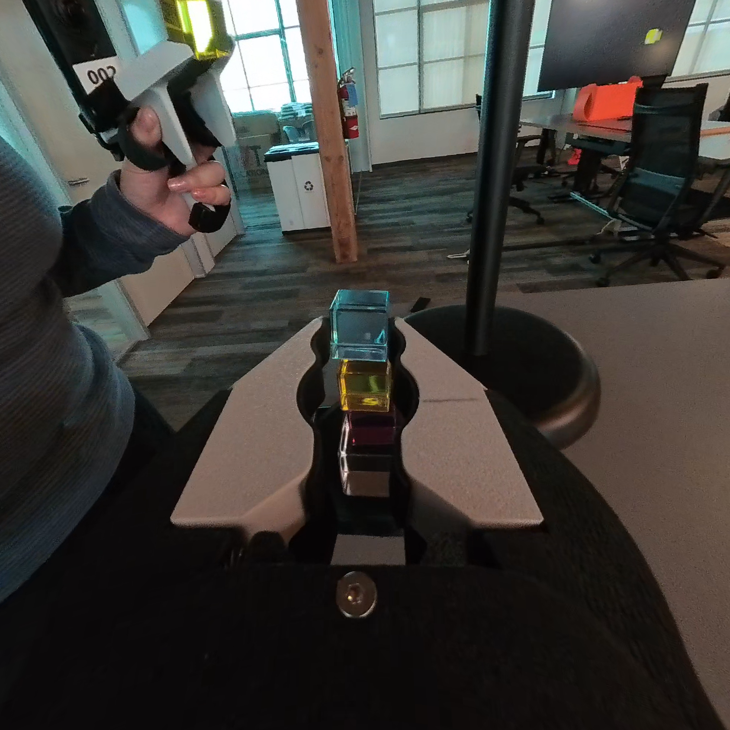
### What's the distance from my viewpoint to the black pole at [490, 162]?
0.267 metres.

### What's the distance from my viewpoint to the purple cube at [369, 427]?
0.171 metres.

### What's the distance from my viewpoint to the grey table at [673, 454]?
0.300 metres.

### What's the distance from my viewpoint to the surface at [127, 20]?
2.144 metres.

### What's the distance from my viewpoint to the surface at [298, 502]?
0.071 metres.

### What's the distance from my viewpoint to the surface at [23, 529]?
0.240 metres.

